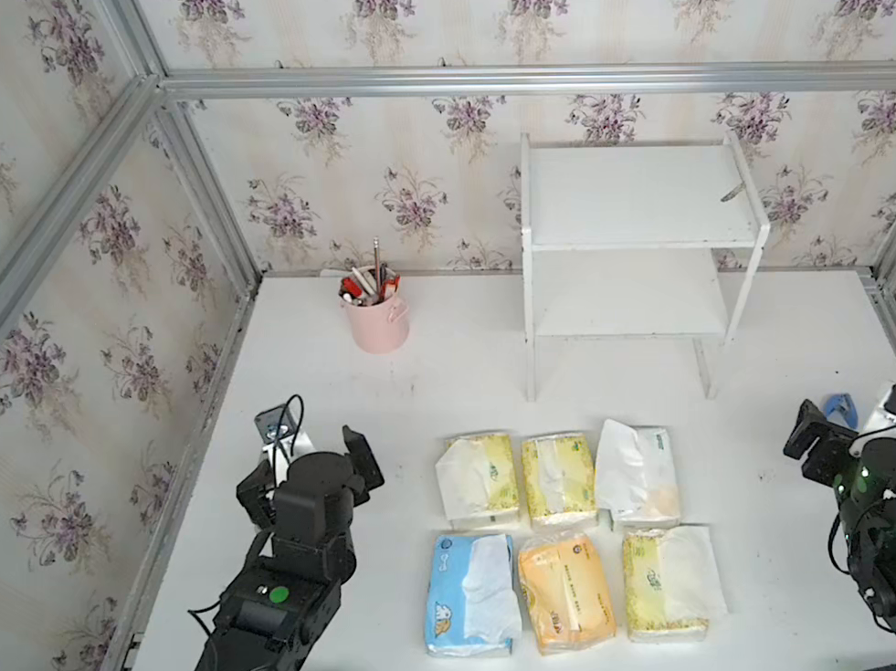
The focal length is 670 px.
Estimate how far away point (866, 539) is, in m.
0.624
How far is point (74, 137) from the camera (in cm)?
82.1
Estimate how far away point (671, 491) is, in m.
0.904
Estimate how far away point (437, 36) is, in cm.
94.0
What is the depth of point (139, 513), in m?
0.936
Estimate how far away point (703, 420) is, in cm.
104.0
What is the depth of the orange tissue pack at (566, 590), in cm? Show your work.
Physical size: about 14.1 cm
Opposite edges: (551, 532), (581, 647)
Apparent size = sqrt((581 - 551)^2 + (647 - 532)^2) = 119 px
Depth = focal length * physical size / apparent size = 670 * 14.1 / 119 = 79.4 cm
